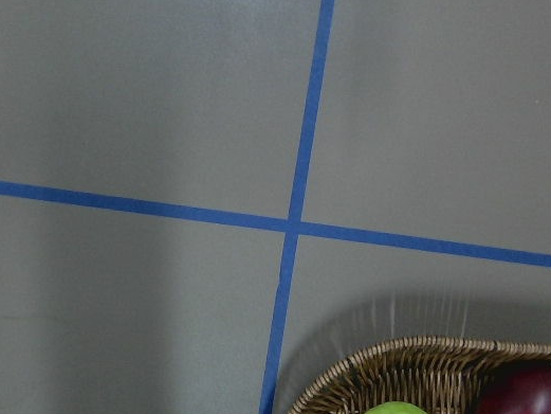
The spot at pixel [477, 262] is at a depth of 38.4 centimetres.
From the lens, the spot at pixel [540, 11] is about 37.6 centimetres away.
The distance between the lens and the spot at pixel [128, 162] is 35.4 centimetres.
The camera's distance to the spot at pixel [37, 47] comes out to 34.4 centimetres.
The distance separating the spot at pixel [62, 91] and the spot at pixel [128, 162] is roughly 6.8 centimetres.
